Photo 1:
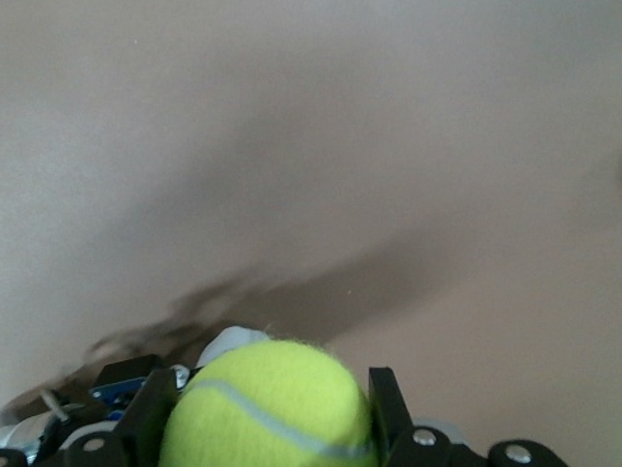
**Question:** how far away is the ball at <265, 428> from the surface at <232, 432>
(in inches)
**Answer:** 0.3 inches

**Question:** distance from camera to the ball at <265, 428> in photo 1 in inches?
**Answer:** 4.9 inches

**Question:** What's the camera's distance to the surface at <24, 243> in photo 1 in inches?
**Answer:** 18.4 inches

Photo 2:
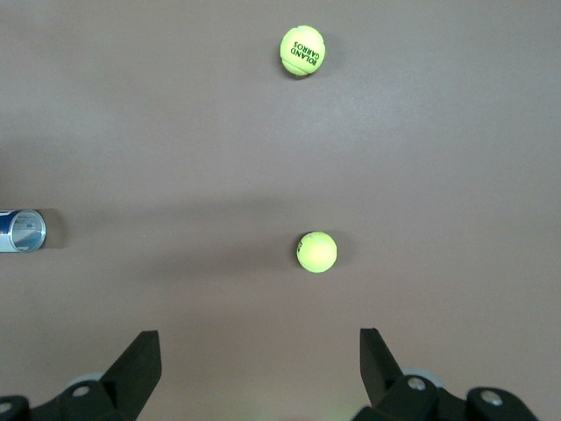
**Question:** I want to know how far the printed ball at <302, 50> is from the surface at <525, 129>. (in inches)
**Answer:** 15.4 inches

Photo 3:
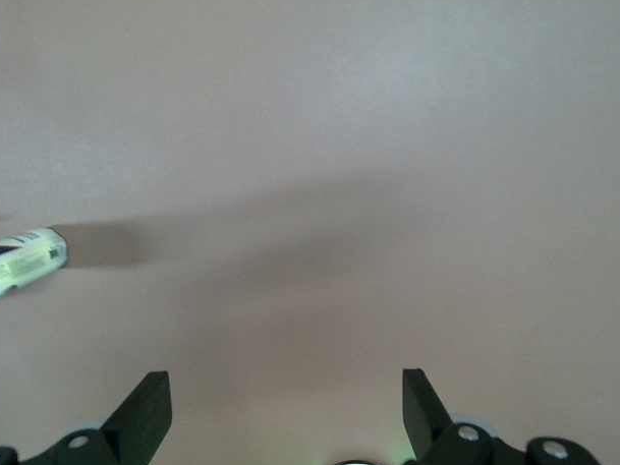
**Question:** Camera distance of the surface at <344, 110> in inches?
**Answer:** 21.4 inches

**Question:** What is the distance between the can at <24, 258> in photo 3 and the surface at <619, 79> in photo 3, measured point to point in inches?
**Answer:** 32.9 inches

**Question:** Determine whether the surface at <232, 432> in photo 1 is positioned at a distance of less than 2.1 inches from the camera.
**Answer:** no

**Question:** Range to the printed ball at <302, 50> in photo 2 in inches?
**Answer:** 19.6 inches

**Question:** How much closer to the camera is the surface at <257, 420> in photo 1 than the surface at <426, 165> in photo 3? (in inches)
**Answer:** 16.8 inches

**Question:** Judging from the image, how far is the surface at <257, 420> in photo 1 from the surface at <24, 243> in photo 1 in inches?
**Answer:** 17.0 inches

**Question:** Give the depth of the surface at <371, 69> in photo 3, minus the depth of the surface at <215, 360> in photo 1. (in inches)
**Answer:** 14.8 inches

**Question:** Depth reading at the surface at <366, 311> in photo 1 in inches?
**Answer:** 19.5 inches

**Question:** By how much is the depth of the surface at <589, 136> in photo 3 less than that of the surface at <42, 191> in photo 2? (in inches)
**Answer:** 3.3 inches

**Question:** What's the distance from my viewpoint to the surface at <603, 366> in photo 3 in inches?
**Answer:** 23.6 inches

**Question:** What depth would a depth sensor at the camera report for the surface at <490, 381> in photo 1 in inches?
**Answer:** 20.9 inches

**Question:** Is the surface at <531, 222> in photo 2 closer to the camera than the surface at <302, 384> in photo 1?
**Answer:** no

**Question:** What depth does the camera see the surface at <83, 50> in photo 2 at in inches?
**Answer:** 22.0 inches

